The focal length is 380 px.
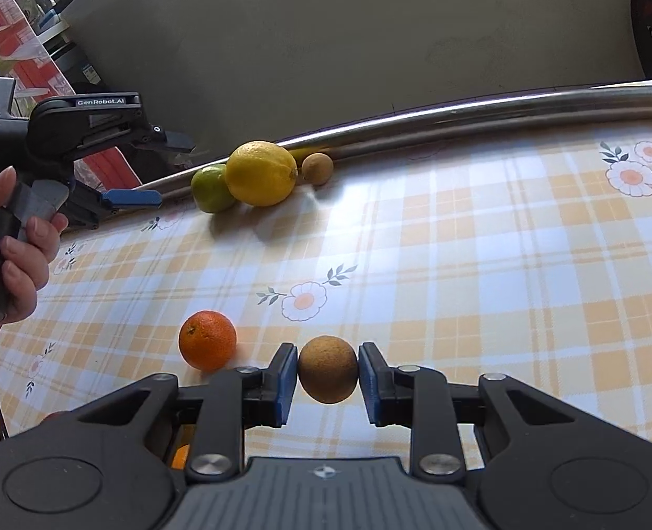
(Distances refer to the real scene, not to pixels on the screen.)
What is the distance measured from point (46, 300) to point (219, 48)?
1.188 metres

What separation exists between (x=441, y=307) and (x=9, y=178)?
273mm

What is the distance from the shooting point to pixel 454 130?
0.945ft

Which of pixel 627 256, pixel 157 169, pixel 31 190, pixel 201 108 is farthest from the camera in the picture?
pixel 157 169

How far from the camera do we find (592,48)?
0.920 m

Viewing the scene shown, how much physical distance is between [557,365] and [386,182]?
0.613ft

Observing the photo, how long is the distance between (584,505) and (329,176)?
0.302 meters

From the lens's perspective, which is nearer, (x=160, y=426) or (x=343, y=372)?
(x=160, y=426)

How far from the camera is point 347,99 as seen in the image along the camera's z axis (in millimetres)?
1337

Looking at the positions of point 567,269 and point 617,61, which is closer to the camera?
point 567,269

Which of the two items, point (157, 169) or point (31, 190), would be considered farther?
point (157, 169)

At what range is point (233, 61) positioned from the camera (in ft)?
4.212

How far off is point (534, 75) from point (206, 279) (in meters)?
1.295

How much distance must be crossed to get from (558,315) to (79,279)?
0.476m

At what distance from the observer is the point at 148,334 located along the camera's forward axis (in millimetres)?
288

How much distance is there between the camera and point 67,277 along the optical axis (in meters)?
0.425

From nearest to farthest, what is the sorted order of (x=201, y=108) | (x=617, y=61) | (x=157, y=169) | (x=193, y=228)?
(x=193, y=228)
(x=617, y=61)
(x=201, y=108)
(x=157, y=169)

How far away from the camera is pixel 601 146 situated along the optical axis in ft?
0.749

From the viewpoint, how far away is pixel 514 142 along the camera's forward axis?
0.879 feet

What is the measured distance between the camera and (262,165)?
301 millimetres

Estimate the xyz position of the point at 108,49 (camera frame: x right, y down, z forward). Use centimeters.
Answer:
(-91.8, -90.1, 127.6)

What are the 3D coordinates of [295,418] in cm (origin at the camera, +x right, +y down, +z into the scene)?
(-1.6, 8.2, 19.7)

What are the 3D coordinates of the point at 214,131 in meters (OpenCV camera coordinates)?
(-0.472, -0.563, 1.541)
